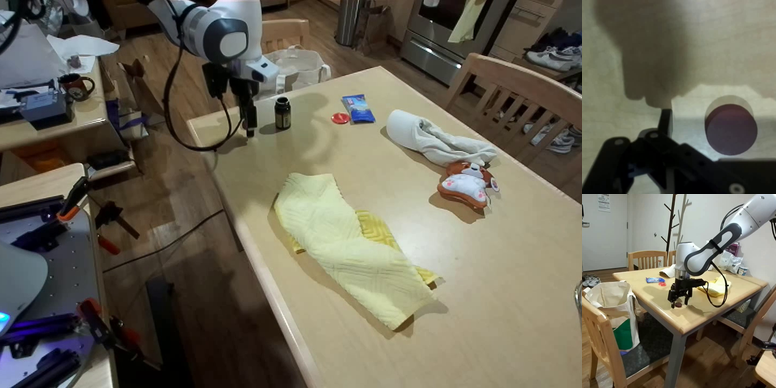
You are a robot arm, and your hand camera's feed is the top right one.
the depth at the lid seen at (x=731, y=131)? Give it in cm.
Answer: 14.7 centimetres.
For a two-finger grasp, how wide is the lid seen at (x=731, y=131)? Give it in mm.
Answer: Best guess: 38 millimetres.
